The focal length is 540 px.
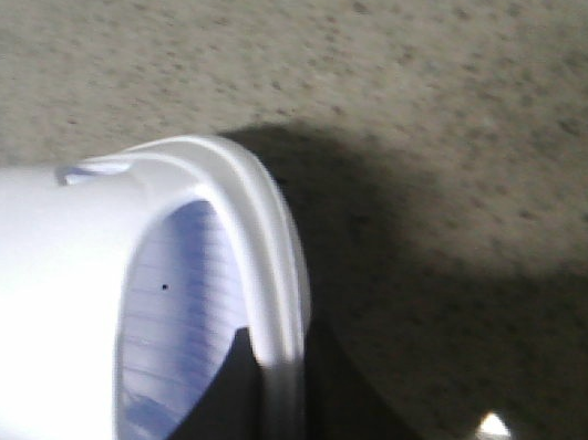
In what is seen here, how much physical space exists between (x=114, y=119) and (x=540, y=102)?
17.8 cm

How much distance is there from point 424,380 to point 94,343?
87 mm

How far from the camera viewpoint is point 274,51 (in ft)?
0.621

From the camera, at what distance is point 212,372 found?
0.467 ft

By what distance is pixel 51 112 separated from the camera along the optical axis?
0.897ft

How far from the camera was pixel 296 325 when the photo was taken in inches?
4.09

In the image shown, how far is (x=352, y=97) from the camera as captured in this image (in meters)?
0.169

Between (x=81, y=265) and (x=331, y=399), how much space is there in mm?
67

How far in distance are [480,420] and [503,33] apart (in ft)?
0.327

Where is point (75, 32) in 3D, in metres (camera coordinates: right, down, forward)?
(-0.106, -0.091, 0.264)

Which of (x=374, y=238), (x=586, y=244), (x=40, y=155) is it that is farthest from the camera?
(x=40, y=155)

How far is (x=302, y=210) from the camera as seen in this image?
6.98 inches

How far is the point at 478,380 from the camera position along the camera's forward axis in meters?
0.140

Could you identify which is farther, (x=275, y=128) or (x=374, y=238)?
(x=275, y=128)

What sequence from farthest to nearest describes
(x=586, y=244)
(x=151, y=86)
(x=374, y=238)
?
1. (x=151, y=86)
2. (x=374, y=238)
3. (x=586, y=244)

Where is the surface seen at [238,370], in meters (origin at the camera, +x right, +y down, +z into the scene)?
(-0.009, 0.026, 0.092)

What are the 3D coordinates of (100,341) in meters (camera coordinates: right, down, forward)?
(-0.041, 0.025, 0.114)

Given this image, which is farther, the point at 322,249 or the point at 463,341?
the point at 322,249

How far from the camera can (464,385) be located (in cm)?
14.2

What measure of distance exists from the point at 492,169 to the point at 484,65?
0.092 feet

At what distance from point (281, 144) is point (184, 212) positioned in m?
0.057

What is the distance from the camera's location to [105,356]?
11.3cm

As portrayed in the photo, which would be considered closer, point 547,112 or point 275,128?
point 547,112
